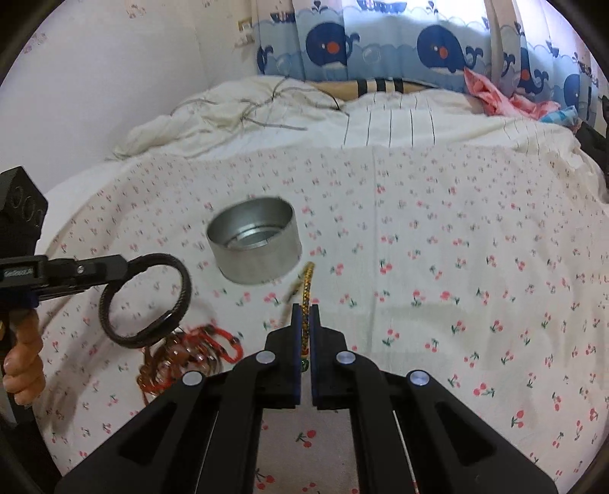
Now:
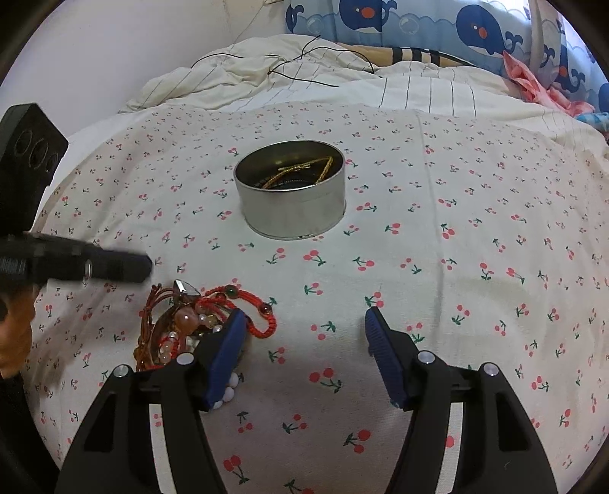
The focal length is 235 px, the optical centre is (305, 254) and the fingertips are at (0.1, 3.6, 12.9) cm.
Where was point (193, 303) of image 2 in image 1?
[181, 339]
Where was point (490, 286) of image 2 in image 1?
[422, 311]
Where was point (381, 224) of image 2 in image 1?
[328, 266]
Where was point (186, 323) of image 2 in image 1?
[177, 354]
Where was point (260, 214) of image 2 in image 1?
[229, 266]
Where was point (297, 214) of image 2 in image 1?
[258, 265]
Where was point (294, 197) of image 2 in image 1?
[252, 252]
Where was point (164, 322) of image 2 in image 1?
[159, 354]
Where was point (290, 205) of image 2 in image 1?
[252, 258]
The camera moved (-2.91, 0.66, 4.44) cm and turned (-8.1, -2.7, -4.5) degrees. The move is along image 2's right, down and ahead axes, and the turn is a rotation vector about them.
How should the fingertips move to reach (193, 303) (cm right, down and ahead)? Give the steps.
Match in image 1: (181, 339)
Lens distortion: too large to triangulate
Depth by eye ≈ 14.7 cm
Right of the camera ≈ -7.8 cm
Down from the camera ≈ 3.3 cm
From the fingertips = (right, down, depth) - fingertips = (-7.8, 3.3, 14.7) - (0.1, 3.6, 12.9) = (-7.9, -0.3, 1.8) cm
If I closed now, would that point be between the fingertips? no
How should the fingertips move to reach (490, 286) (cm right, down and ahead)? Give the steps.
Match in image 1: (422, 311)
Lens distortion: too large to triangulate
Depth by eye ≈ 12.3 cm
Right of the camera ≈ 12.7 cm
Down from the camera ≈ 2.2 cm
From the fingertips = (right, down, depth) - fingertips = (12.7, 2.2, 12.3) - (0.1, 3.6, 12.9) = (12.6, -1.4, -0.6) cm
If I closed now, would that point be between the fingertips? no
